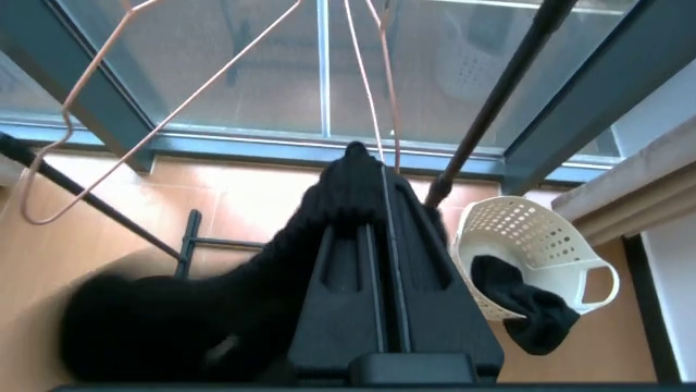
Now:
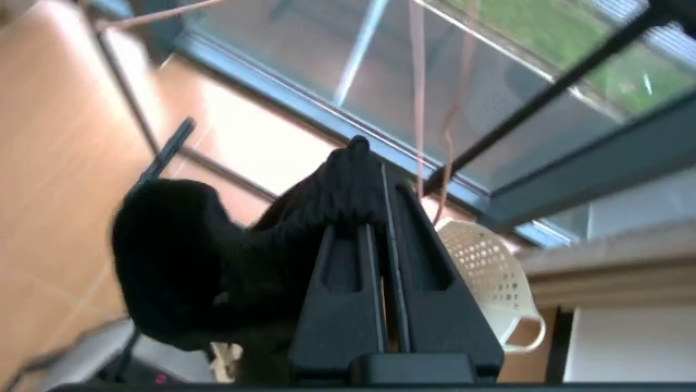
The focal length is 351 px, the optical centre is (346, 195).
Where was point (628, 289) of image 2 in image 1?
[687, 196]
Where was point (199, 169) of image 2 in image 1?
[221, 252]
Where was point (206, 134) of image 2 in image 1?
[214, 218]
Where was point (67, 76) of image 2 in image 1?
[75, 219]
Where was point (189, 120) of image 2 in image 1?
[194, 211]
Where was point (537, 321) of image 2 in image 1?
[605, 267]
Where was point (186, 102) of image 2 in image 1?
[185, 196]
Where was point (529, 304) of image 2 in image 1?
[589, 253]
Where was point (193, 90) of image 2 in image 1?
[187, 182]
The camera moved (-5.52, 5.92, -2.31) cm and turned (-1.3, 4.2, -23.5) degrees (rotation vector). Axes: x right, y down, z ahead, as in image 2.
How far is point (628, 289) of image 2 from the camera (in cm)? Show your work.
Match in image 1: (687, 196)
Lens distortion: too large to triangulate
Depth ~ 103.0 cm
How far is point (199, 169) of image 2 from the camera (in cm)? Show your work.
Match in image 1: (221, 252)
Lens distortion: small
Without the rotation = (221, 252) rotated by (1.3, -4.2, 23.5) degrees = (181, 184)
Shift in x = 181 - 199 = -18 px
Pixels from centre = 181 - 346 = -165 px
Depth = (focal length * move right - pixels from centre * move ahead) / shift = (351 * (-5.52) - (-165) * (-2.31)) / (-18) = (-1937.52 - 381.15) / (-18) = -2318.67 / (-18) = 128.8 cm
